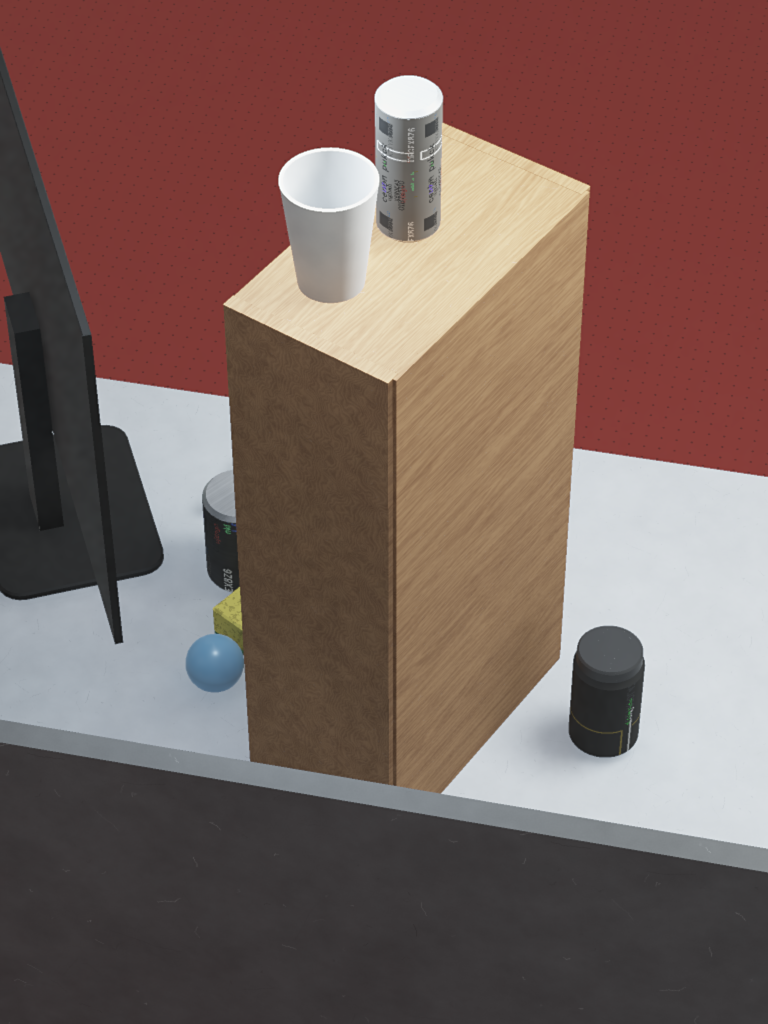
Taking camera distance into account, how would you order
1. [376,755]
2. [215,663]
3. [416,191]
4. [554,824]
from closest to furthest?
[554,824]
[416,191]
[376,755]
[215,663]

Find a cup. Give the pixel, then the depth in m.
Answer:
[329, 221], 2.173 m

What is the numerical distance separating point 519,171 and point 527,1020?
71.6 centimetres

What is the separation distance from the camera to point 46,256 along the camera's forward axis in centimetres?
248.9

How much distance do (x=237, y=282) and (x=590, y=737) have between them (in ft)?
6.437

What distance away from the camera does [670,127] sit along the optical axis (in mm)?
4751

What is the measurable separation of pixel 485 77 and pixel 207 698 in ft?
7.681

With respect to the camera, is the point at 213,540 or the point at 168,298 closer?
the point at 213,540

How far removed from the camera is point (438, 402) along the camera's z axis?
89.24 inches

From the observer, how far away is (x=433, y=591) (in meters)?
2.423

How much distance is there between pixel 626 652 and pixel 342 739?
0.280m

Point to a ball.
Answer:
(214, 663)

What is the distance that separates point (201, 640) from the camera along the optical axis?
2.708m

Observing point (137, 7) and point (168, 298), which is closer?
point (168, 298)

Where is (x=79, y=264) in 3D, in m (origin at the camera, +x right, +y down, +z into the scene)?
(-0.486, -0.395, 4.508)

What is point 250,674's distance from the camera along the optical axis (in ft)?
8.399

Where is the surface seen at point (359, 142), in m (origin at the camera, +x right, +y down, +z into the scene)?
(-0.041, -0.619, 4.725)

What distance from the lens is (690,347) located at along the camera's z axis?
436.7cm

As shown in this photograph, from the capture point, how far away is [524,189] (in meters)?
2.346
